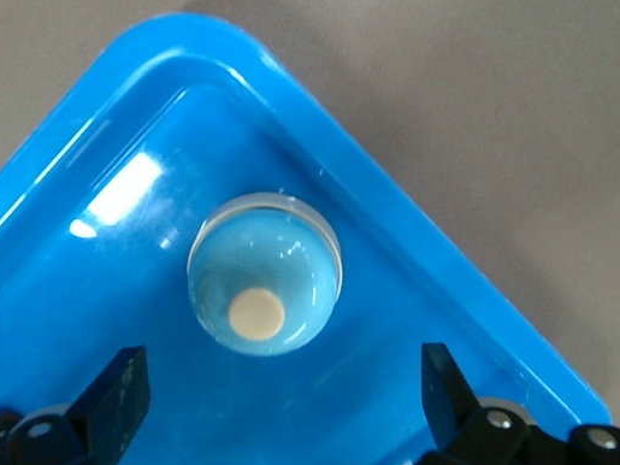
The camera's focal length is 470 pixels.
How far forward until the jaws are level with the blue tray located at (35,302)?
1: 87 mm
2: 45 mm
2
How do I reposition the tool tip sideways and up or down so it's aimed at the blue tray?
1: right 114 mm and up 1 mm
2: left 114 mm and up 1 mm
2
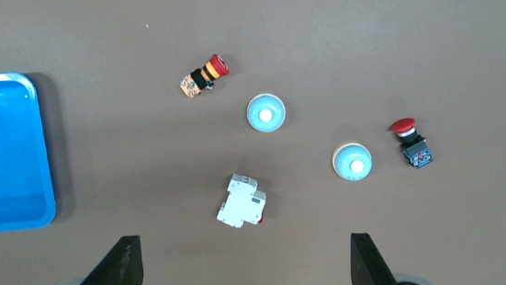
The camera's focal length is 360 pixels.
How far forward until the jaws are level with the white breaker?
1: 406 mm
2: 1063 mm
3: 657 mm
1
